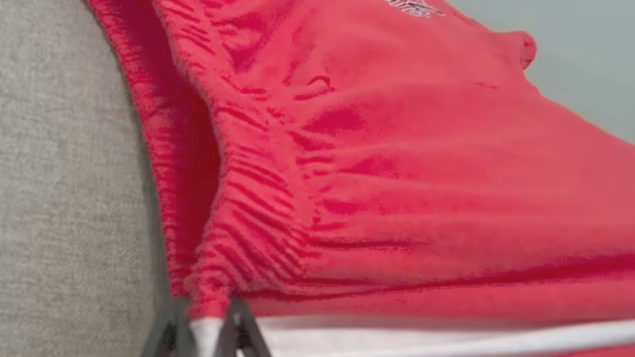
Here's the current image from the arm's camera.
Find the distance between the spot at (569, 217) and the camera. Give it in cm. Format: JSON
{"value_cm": 20.3}

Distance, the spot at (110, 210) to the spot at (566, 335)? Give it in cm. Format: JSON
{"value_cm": 14.9}

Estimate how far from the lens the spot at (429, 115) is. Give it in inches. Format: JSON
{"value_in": 8.7}

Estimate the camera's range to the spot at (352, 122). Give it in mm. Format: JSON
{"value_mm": 202}

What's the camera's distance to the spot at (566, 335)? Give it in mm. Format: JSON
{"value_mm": 195}

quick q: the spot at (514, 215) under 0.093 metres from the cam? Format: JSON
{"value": false}

